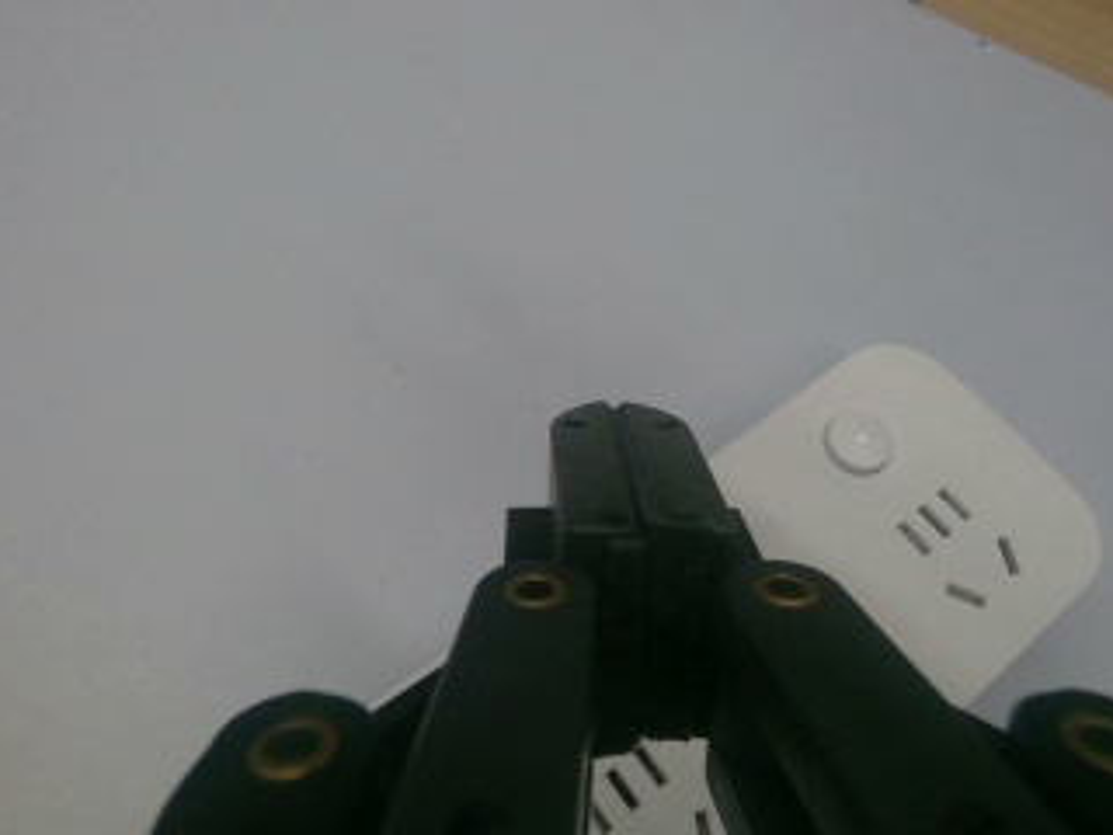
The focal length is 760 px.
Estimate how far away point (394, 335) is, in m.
0.207
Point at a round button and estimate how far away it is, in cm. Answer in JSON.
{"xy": [857, 436], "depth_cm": 16.4}
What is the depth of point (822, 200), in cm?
23.4
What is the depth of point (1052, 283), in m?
0.224
